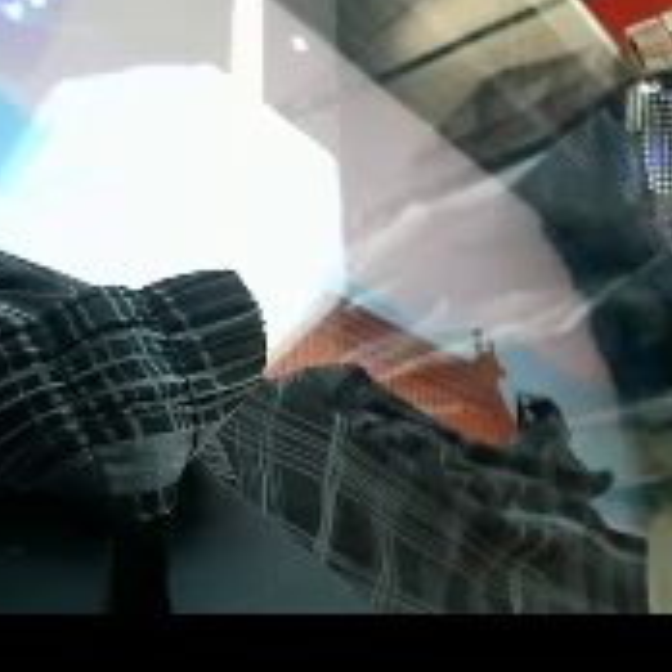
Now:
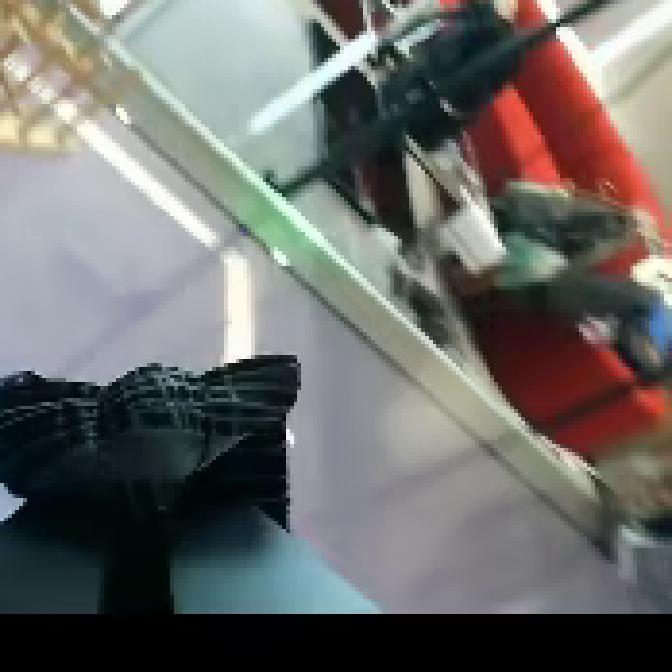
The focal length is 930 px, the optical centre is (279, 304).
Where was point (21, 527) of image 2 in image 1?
on the gripper
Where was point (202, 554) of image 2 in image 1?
on the gripper
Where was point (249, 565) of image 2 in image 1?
on the gripper
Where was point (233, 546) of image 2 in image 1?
on the gripper
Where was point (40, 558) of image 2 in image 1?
on the gripper
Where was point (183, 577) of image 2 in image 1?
on the gripper
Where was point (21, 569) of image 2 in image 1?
on the gripper
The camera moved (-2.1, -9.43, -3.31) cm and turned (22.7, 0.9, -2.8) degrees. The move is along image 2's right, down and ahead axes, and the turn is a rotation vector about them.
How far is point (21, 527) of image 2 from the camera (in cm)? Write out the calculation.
Match in image 1: it moves with the camera, so can't triangulate
Estimated depth ≈ 12.0 cm
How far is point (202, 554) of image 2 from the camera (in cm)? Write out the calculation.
Match in image 1: it moves with the camera, so can't triangulate
Estimated depth ≈ 11.3 cm
